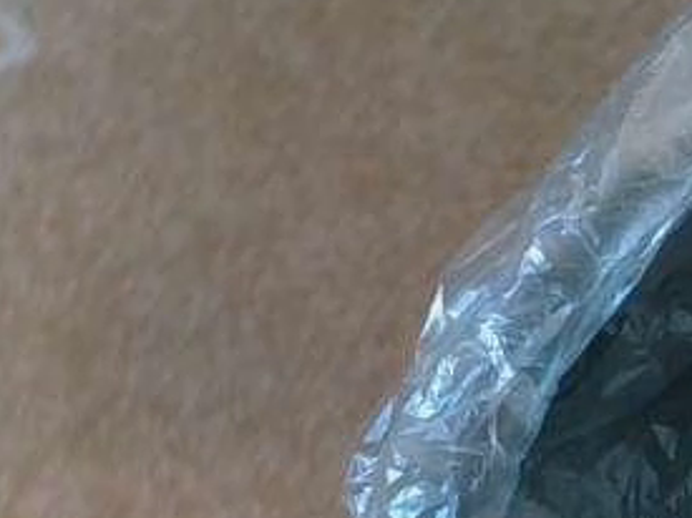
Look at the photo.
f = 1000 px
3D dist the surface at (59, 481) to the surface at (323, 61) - 27.2 centimeters.
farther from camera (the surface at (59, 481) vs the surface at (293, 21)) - The surface at (293, 21).
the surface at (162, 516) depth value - 46.9 centimeters.
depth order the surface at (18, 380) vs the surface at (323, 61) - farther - The surface at (323, 61).
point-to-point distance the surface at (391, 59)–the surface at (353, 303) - 15.0 centimeters.
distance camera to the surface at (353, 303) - 52.5 centimeters.
